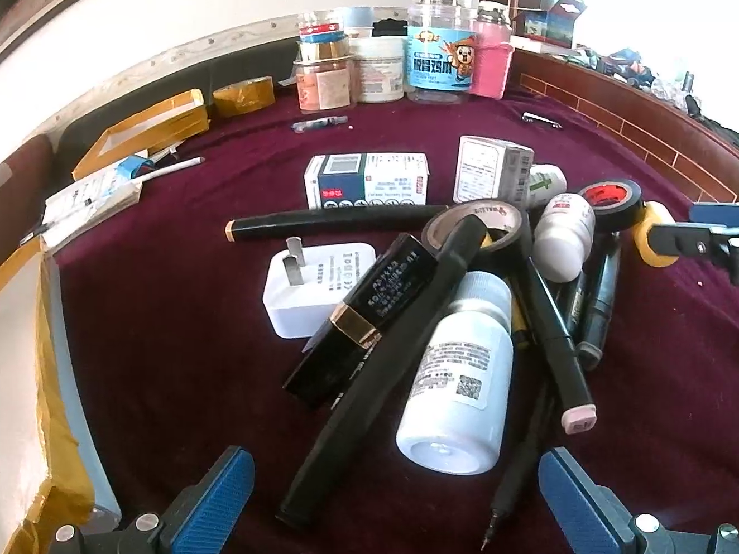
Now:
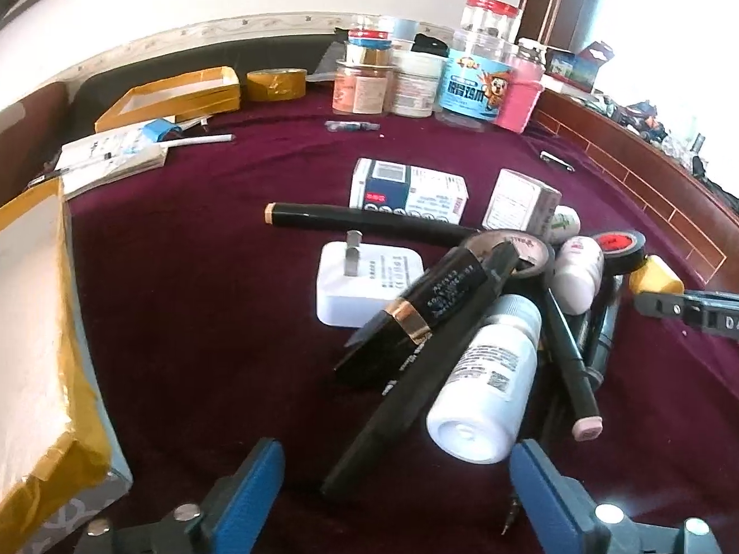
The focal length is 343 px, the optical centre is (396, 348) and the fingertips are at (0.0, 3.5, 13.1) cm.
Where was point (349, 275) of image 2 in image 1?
[295, 284]
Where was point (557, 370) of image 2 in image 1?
[542, 353]
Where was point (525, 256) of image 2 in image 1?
[500, 225]
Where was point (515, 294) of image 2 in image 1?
[481, 272]
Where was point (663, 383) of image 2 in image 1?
[678, 345]
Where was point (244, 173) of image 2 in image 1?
[215, 193]
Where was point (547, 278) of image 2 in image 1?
[526, 246]
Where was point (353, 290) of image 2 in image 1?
[301, 299]
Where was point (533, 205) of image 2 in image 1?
[500, 168]
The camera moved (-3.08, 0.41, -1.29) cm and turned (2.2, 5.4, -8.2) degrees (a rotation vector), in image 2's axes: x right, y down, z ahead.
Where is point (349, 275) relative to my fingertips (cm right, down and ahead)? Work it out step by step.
Same point in image 1: (295, 284)
Lens distortion: small
With the camera's turn undone = (295, 284) rotated by (-2.2, -5.4, 8.2) degrees = (269, 279)
Shift in x = 269 - 349 = -80 px
Pixels from centre = 269 - 396 = -127 px
Depth = (focal length * move right - pixels from centre * move ahead) / shift = (343 * (-3.08) - (-127) * (-1.29)) / (-80) = (-1056.44 - 163.83) / (-80) = -1220.27 / (-80) = 15.3 cm
Right of the camera = (x - centre x) * depth / focal length = (349 - 396) * 15.3 / 343 = -2.1 cm
Down from the camera = (y - centre y) * depth / focal length = (275 - 348) * 15.3 / 343 = -3.3 cm
Offset = (right, down, depth) - fingertips = (-2.1, -3.3, 15.3) - (0.0, 3.5, 13.1) = (-2.1, -6.8, 2.2) cm
Would the fingertips close on that exact spot? no
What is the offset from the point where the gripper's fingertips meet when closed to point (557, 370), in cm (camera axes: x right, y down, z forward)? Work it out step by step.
Same point in image 1: (542, 353)
Lens distortion: too large to triangulate
Estimated depth ≈ 15.2 cm
Right of the camera ≈ 7.8 cm
Down from the camera ≈ 1.1 cm
Offset = (right, down, depth) - fingertips = (7.8, 1.1, 15.2) - (0.0, 3.5, 13.1) = (7.8, -2.4, 2.1) cm
Would the fingertips close on that exact spot? no
